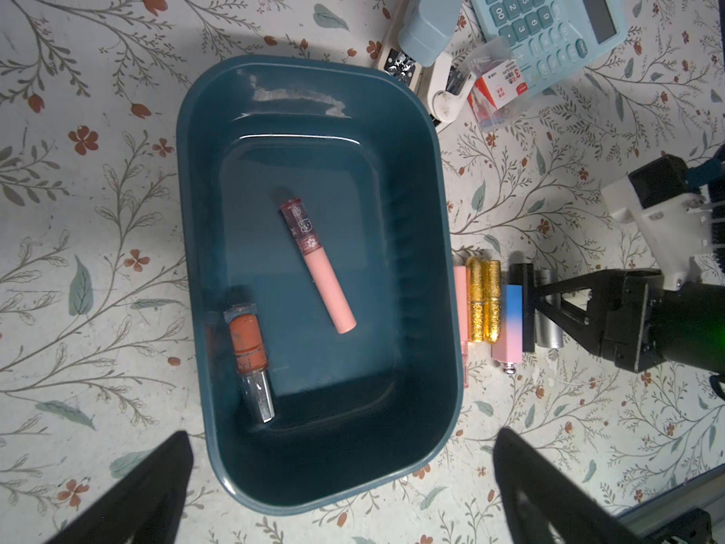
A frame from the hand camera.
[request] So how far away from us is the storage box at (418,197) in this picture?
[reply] 23.9 centimeters
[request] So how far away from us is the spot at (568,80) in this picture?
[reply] 37.4 centimeters
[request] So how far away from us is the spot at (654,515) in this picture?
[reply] 39.6 centimeters
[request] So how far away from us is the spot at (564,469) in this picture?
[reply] 34.7 centimeters
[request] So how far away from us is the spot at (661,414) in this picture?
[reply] 41.6 centimeters
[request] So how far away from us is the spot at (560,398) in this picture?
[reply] 34.9 centimeters
